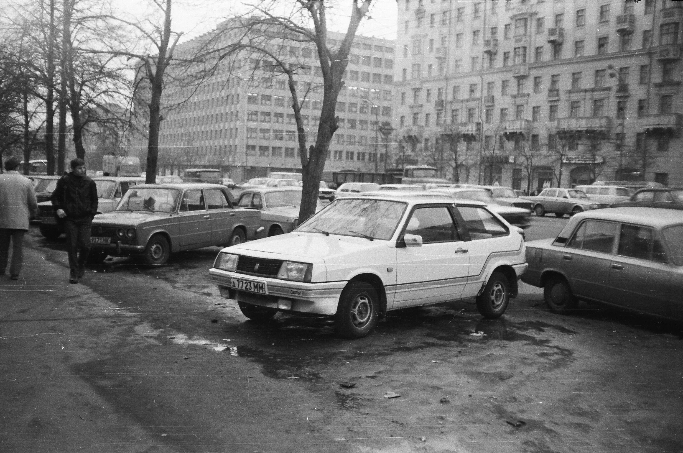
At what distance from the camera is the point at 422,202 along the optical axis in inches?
294

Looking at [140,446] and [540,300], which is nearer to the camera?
[140,446]

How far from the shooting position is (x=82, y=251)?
9617 mm

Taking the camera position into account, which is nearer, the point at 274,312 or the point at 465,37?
the point at 274,312

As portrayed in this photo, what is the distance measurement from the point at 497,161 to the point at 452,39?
6144mm

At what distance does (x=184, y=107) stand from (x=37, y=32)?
7.93m

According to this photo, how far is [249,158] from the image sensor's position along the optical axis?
7494cm

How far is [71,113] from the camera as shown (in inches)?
1038

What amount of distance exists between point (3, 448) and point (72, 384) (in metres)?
1.22

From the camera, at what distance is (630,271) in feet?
24.4

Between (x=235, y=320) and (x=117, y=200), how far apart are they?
9.73m

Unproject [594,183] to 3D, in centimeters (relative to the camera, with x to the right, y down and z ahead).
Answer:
(767, -131, 1916)

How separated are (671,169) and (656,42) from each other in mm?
2649

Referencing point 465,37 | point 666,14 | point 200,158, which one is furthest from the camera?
point 200,158

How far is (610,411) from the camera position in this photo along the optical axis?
15.5 ft

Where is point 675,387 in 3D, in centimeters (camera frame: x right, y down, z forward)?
(282, 136, 534)

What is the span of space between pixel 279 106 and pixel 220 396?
5710cm

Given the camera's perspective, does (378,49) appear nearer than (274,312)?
No

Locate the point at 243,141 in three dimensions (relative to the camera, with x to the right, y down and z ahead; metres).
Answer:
(-11.25, -9.68, 72.25)

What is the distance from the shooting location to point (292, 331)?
7000 mm

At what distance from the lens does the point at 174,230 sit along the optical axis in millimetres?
12289

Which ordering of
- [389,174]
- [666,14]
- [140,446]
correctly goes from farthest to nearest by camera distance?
[389,174] > [666,14] > [140,446]

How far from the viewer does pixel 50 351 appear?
5.71m
